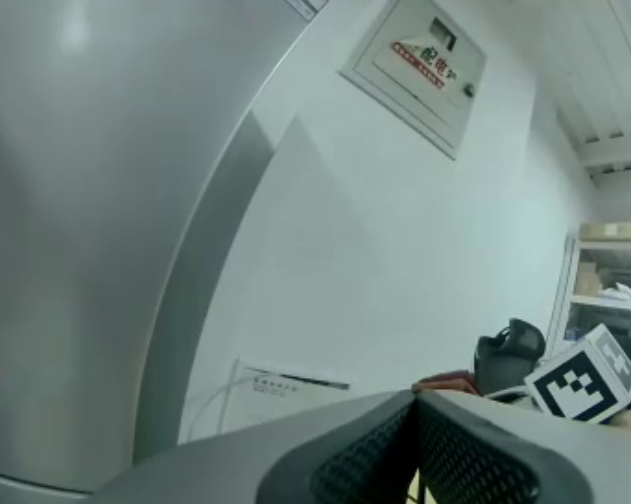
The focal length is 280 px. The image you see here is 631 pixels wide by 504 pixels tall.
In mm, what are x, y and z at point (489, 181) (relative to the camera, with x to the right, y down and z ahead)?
(646, -277, 895)

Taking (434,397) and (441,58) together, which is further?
(441,58)

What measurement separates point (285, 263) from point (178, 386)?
39.3cm

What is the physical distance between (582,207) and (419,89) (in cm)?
205.9

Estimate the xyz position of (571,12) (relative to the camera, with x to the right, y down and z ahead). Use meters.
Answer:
(1.294, -1.427, 0.812)

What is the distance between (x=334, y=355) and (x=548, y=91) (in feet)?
7.52

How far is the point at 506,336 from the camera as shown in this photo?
0.93 metres

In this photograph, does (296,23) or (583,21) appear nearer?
(296,23)

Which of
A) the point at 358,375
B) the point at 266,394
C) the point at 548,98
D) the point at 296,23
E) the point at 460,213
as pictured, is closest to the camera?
the point at 296,23

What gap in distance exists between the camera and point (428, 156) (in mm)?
802

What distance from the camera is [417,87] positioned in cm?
77.6

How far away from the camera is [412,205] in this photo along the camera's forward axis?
791 millimetres

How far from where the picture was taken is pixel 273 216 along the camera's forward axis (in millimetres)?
680

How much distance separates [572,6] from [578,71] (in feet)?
1.66

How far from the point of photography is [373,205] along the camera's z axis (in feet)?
2.47

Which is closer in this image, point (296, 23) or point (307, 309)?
point (296, 23)

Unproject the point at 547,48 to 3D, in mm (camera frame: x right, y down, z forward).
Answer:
(1368, -1371, 1119)

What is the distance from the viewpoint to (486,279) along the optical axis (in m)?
0.91

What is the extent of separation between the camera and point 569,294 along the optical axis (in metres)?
1.38

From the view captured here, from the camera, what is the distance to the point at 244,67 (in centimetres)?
33.2

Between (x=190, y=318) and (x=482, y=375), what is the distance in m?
0.98

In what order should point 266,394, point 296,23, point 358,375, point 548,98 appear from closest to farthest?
point 296,23 → point 266,394 → point 358,375 → point 548,98

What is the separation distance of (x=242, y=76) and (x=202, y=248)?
41.4cm
